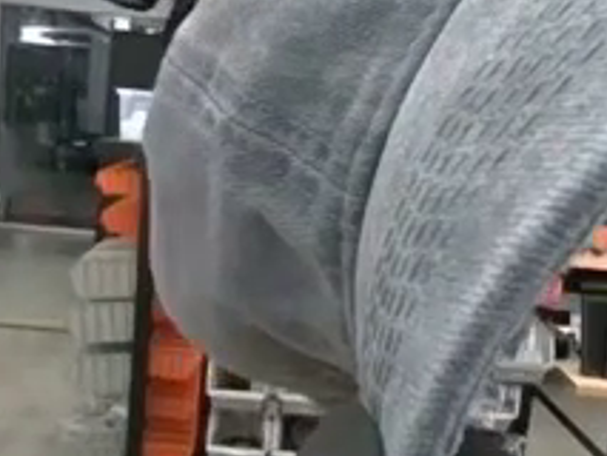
[INFO] pixel <58, 81> distance from viewpoint (metres): 5.33
[INFO] true distance pixel <58, 81> to pixel <64, 203> (metres): 0.70
[INFO] pixel <240, 237> depth (from camera) (metres): 0.12
[INFO] range to pixel <585, 397> (metres): 2.40
[INFO] pixel <64, 203> observed depth (metres): 5.39
[INFO] pixel <86, 277> z-depth (metres): 3.10
[INFO] est. distance pixel <86, 277> to pixel <551, 249> (metres): 3.11
[INFO] pixel <597, 332> / pixel <240, 237> distance (metres): 2.56
